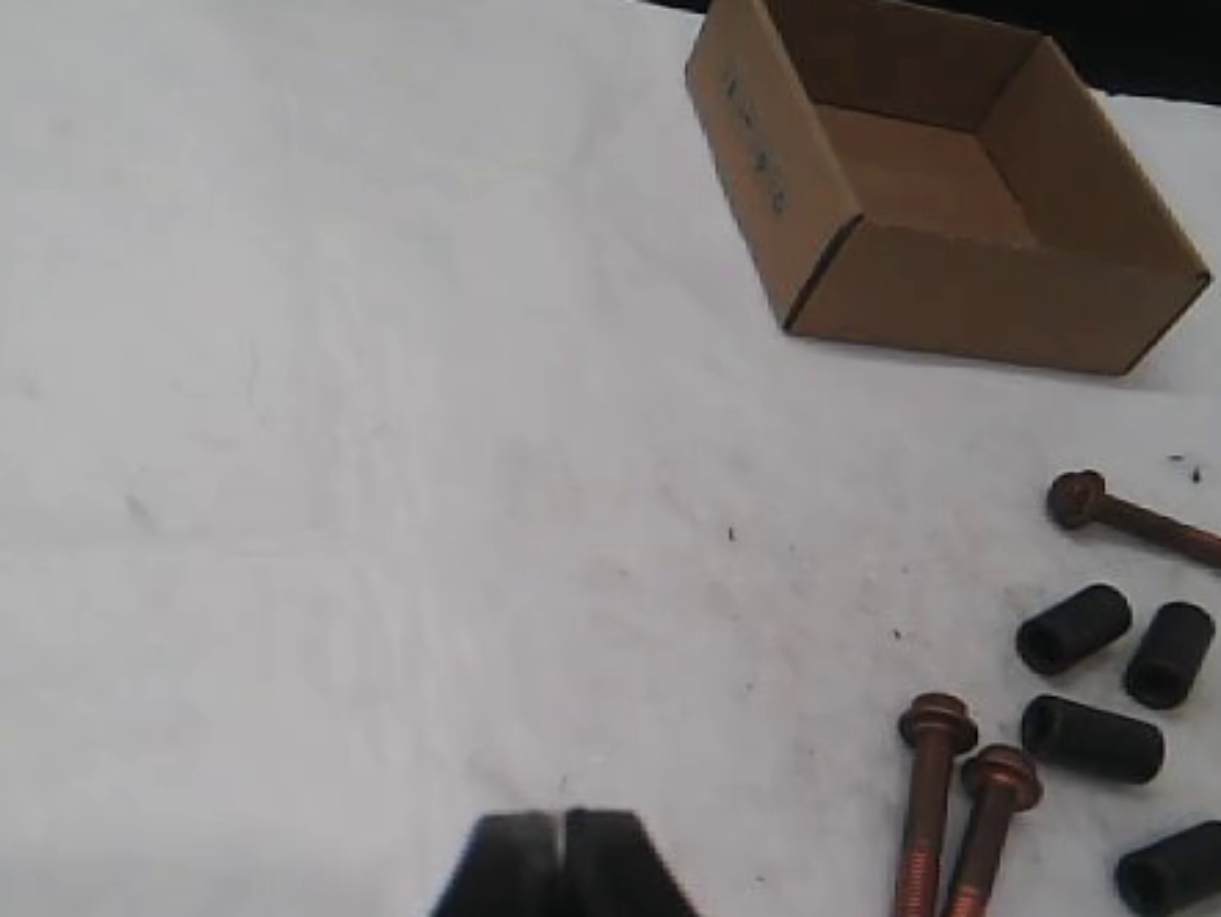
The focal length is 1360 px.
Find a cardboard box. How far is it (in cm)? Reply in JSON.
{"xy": [935, 189], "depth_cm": 55.9}
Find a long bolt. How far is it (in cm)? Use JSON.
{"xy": [940, 733], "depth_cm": 34.8}
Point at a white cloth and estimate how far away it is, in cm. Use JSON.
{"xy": [252, 443], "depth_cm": 35.2}
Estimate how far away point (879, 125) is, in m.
0.58
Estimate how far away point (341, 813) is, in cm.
29.3
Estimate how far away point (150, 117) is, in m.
0.42
